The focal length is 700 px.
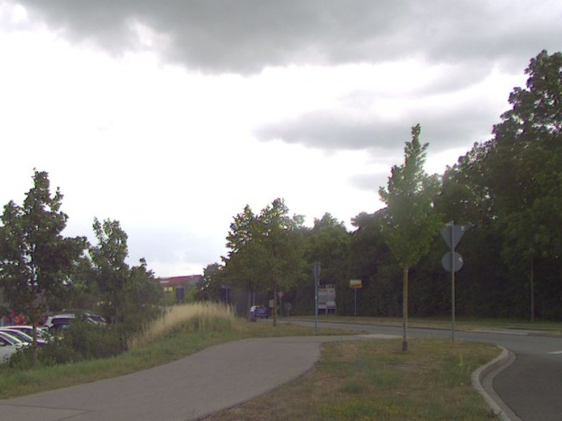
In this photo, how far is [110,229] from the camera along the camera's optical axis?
113ft

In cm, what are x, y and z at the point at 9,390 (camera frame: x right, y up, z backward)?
(-399, -254, -966)

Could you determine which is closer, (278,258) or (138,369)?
(138,369)

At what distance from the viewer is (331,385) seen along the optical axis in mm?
10333

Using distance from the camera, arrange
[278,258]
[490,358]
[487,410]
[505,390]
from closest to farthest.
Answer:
[487,410], [505,390], [490,358], [278,258]

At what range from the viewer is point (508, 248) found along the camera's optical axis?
45.5 metres

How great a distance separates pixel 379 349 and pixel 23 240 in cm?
988

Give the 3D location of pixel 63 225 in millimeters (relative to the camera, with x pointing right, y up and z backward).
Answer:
(-5870, -348, -18413)

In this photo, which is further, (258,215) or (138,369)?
(258,215)

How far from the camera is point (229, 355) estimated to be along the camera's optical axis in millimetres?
15606

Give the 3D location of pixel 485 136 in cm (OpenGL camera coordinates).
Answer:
(1811, 632, -6990)

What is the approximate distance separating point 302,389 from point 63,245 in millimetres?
10631

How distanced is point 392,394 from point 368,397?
0.67m

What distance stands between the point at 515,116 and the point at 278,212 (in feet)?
65.4

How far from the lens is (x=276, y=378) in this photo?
432 inches

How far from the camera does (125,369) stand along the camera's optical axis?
1289 centimetres

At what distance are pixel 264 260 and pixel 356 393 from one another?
79.5 ft

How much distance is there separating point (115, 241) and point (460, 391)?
1033 inches

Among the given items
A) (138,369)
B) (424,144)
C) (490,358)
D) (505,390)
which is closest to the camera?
(505,390)

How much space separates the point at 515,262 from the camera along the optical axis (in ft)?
150

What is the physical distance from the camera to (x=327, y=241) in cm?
8200

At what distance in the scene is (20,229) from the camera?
60.3ft
